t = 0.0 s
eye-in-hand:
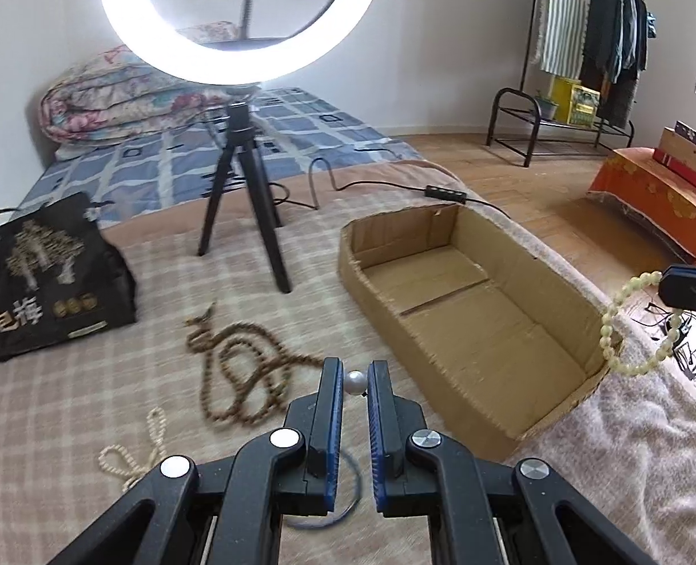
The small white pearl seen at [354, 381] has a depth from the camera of 4.7 inches.
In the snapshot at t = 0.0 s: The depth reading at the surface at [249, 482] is 2.5 inches.
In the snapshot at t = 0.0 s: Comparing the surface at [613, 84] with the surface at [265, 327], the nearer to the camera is the surface at [265, 327].
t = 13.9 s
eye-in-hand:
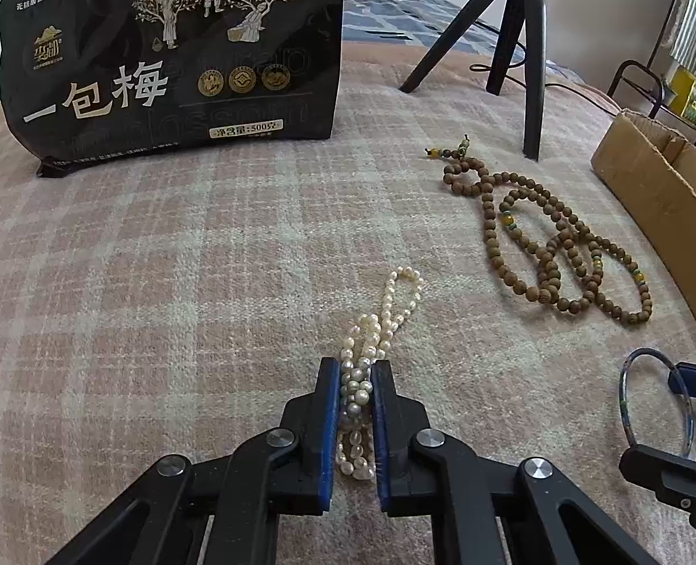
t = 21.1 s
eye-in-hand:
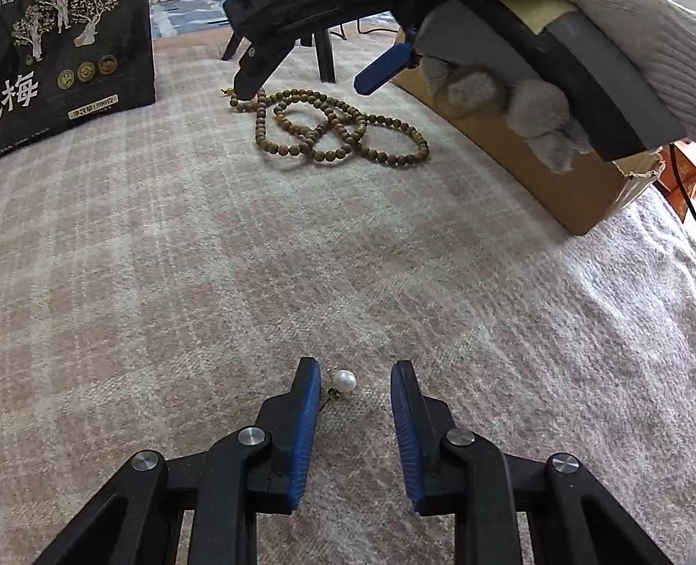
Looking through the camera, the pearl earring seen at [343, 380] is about 4.9 inches away.
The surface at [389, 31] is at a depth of 18.4 inches.
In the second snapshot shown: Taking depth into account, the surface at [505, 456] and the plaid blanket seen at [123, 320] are 6.4 inches apart.
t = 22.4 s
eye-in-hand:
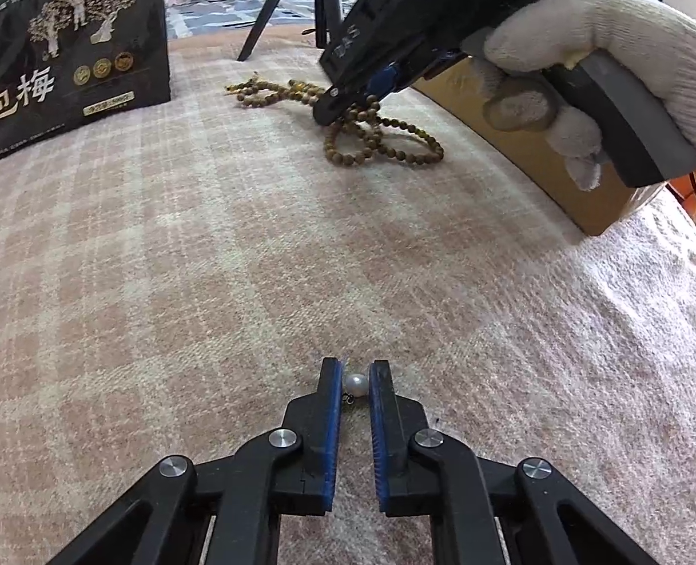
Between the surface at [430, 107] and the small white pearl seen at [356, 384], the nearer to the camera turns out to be the small white pearl seen at [356, 384].
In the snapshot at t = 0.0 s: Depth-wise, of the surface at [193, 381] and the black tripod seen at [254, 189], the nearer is the surface at [193, 381].
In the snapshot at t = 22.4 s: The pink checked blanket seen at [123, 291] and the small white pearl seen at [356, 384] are 4.2 inches apart.
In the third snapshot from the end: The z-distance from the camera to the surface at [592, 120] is 13.0 inches.
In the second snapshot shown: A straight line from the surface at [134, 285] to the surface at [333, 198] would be 4.3 inches long.
